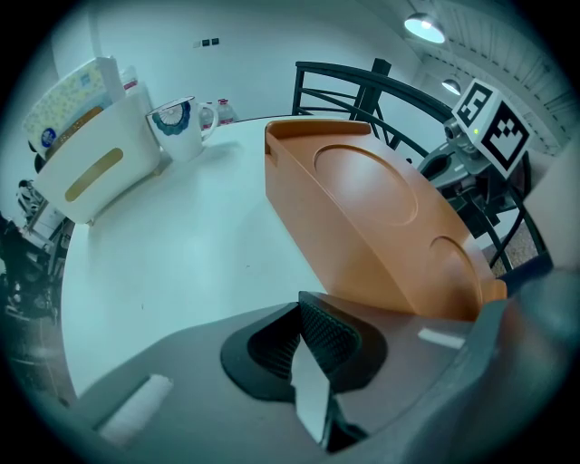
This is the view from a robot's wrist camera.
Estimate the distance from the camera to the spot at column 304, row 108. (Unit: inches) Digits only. 35.3
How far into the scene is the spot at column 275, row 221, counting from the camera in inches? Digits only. 5.9
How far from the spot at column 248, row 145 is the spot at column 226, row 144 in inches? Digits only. 1.8
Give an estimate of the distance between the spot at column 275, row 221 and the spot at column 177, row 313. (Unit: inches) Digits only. 5.3
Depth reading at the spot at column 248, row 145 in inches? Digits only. 8.8
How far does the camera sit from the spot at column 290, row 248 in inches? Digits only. 5.3
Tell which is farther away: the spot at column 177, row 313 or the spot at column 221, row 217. spot at column 221, row 217
